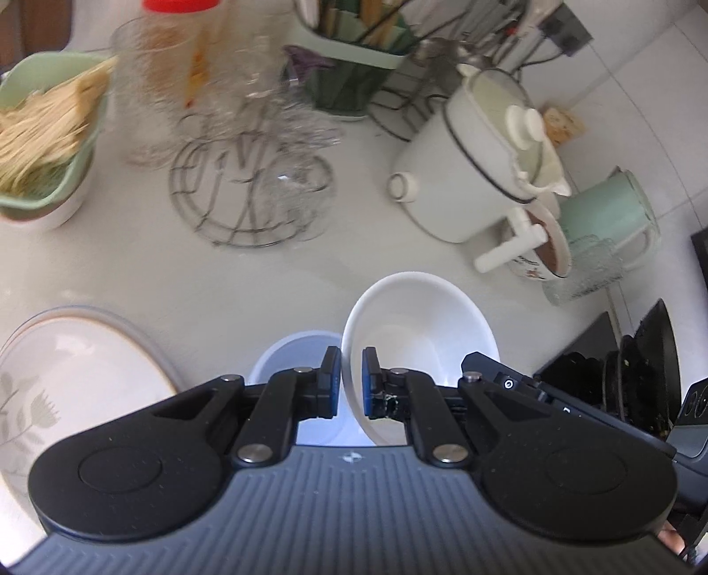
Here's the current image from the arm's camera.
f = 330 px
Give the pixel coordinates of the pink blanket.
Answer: Pink blanket not visible
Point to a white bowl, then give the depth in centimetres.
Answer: [421, 328], 22.2 cm
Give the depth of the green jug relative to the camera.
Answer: 49.1 cm
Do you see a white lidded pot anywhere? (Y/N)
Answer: Y
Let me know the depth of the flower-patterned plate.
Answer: 19.7 cm
